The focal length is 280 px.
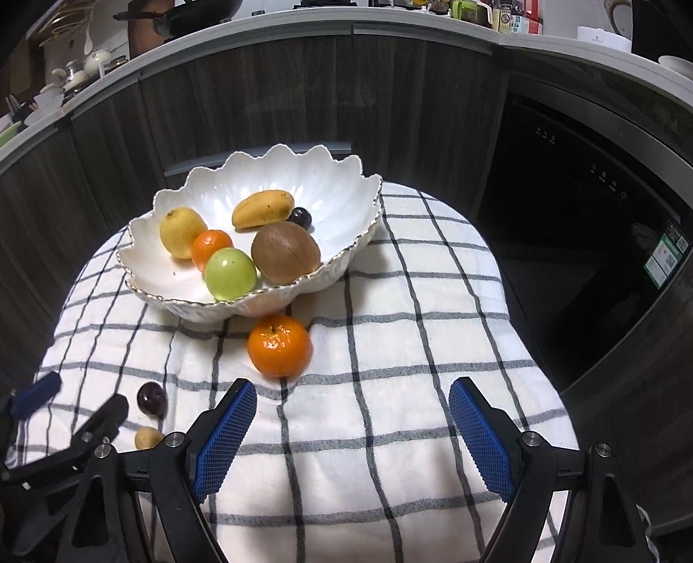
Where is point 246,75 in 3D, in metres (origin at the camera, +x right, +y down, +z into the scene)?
(-0.255, -0.534, 0.550)

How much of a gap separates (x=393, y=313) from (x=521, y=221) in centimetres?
54.8

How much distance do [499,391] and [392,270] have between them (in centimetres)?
15.5

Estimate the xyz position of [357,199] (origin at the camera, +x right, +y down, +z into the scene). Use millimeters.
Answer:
(12, -91, 303)

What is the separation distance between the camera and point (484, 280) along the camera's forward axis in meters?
0.28

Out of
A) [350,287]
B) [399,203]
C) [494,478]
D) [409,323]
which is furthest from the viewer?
[399,203]

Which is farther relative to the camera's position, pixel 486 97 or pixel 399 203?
pixel 486 97

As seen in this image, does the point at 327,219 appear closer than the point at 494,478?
No

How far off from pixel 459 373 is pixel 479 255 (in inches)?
6.19

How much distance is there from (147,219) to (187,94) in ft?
1.83

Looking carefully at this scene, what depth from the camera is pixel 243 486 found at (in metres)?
0.14

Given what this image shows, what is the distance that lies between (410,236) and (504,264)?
514mm

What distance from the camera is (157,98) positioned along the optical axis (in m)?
0.54

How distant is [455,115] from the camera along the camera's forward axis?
0.64 meters

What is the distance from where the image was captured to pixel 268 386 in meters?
0.20

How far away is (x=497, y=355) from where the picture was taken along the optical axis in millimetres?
213

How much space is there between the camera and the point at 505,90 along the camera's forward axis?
1.743ft

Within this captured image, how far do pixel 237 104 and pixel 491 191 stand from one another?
751 millimetres

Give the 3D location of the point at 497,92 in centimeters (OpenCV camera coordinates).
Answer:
(40.4, -52.7, 56.6)

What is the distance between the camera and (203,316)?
0.622 ft

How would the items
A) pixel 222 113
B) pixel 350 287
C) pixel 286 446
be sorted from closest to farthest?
pixel 286 446 < pixel 350 287 < pixel 222 113

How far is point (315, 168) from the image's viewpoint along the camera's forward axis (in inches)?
14.02
